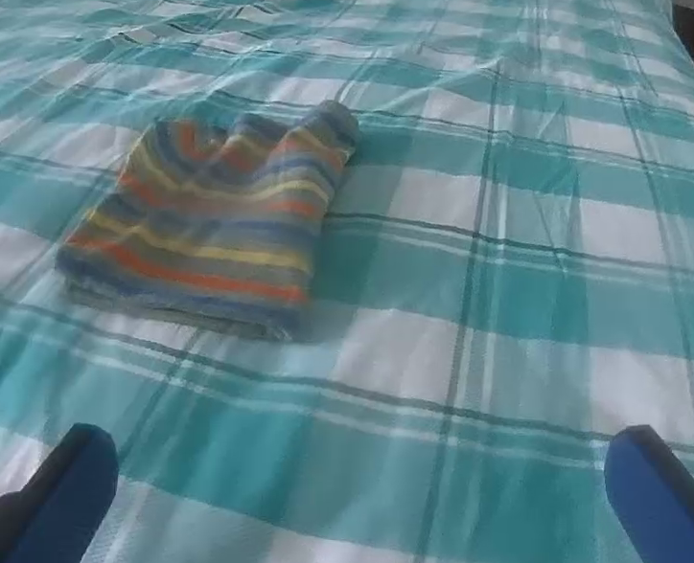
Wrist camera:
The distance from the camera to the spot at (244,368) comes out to 36 cm.
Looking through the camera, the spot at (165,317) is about 40 cm away.
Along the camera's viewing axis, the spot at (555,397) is 34 cm out.
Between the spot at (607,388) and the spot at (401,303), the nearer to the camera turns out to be the spot at (607,388).
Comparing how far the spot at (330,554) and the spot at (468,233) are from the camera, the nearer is the spot at (330,554).
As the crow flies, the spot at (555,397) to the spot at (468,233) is 17 cm.
